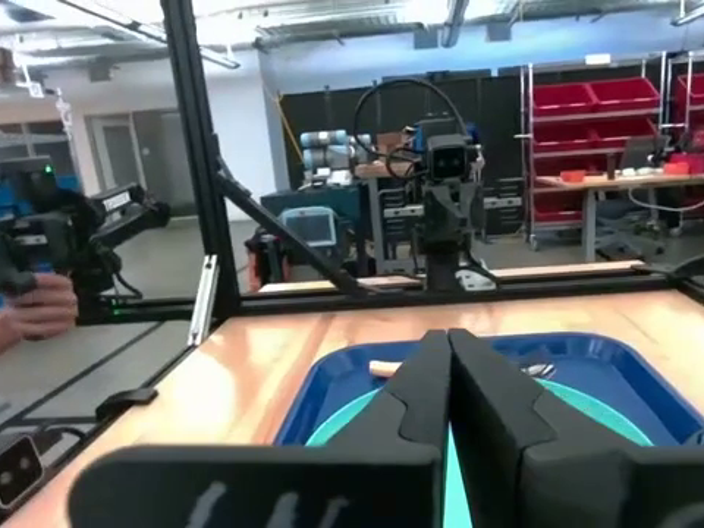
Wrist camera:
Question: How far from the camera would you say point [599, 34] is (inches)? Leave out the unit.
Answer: 164.6

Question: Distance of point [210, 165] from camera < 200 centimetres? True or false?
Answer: True.

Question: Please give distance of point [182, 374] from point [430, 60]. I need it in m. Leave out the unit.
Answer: 4.586

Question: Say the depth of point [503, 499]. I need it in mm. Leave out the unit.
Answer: 63

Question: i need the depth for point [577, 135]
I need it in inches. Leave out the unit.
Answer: 142.2

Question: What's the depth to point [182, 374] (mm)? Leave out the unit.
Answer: 595

